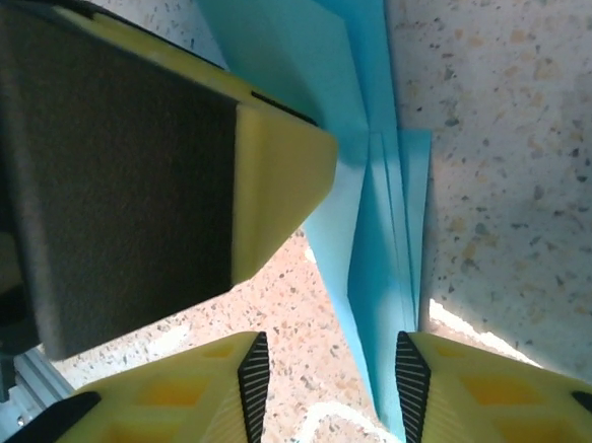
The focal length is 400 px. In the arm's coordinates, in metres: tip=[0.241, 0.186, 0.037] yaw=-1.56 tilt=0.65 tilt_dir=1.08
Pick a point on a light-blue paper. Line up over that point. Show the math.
Light-blue paper: pixel (297, 22)
Going straight down, the gripper lands at: (387, 307)
Offset right in the picture ~ -0.022 m
Offset up in the picture ~ 0.081 m
Picture right, in the arm's axes = (cos(yaw), sin(yaw)) = (cos(-1.56), sin(-1.56)) = (0.011, -1.000)
Picture up, in the arm's axes = (-sin(yaw), cos(yaw)) = (1.000, 0.011)
Move = offset right * picture right + offset up * picture up = -0.022 * (0.011, -1.000) + 0.081 * (1.000, 0.011) = (0.081, 0.023) m
New position = tip + move = (0.241, 0.186) + (0.081, 0.023) = (0.322, 0.209) m
Distance to move = sqrt(0.081**2 + 0.023**2) = 0.084 m
Already lined up (within 0.02 m)? 0.084 >= 0.02, so no
